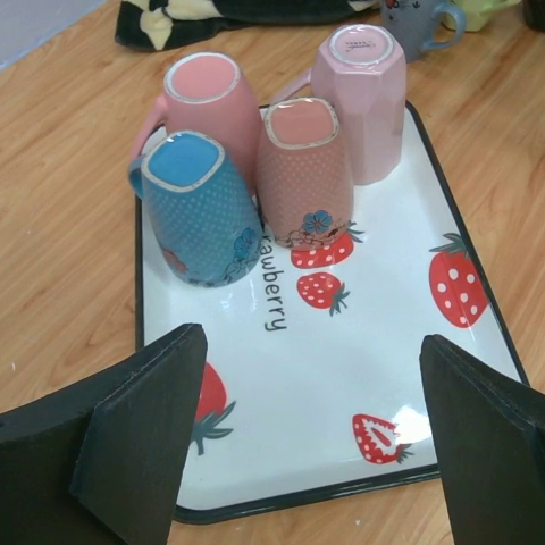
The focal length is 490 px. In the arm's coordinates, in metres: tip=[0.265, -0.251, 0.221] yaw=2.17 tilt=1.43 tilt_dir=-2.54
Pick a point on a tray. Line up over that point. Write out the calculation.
Tray: pixel (313, 434)
Going straight down, the gripper lands at: (329, 467)
Gap right in the picture ~ -0.011 m
Gap up in the picture ~ 0.022 m
Picture right, in the arm's axes = (cos(yaw), sin(yaw)) = (cos(2.17), sin(2.17)) = (-0.564, 0.826)
Picture up, in the arm's axes = (-sin(yaw), cos(yaw)) = (-0.826, -0.564)
Move = gap right * picture right + gap up * picture up = -0.011 * (-0.564, 0.826) + 0.022 * (-0.826, -0.564) = (-0.012, -0.021) m
New position = tip + move = (0.265, -0.251) + (-0.012, -0.021) = (0.253, -0.272) m
Length of the move = sqrt((-0.012)**2 + (-0.021)**2) = 0.024 m
Lined up already (within 0.02 m)? 0.024 >= 0.02, so no
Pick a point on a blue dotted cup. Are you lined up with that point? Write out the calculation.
Blue dotted cup: pixel (186, 181)
Going straight down, the gripper lands at: (329, 467)
Gap right in the picture ~ -0.088 m
Gap up in the picture ~ 0.153 m
Picture right, in the arm's axes = (cos(yaw), sin(yaw)) = (cos(2.17), sin(2.17)) = (-0.564, 0.826)
Picture up, in the arm's axes = (-sin(yaw), cos(yaw)) = (-0.826, -0.564)
Move = gap right * picture right + gap up * picture up = -0.088 * (-0.564, 0.826) + 0.153 * (-0.826, -0.564) = (-0.077, -0.159) m
New position = tip + move = (0.265, -0.251) + (-0.077, -0.159) = (0.188, -0.410) m
Length of the move = sqrt((-0.077)**2 + (-0.159)**2) = 0.177 m
Lined up (within 0.02 m)? 0.177 >= 0.02, so no
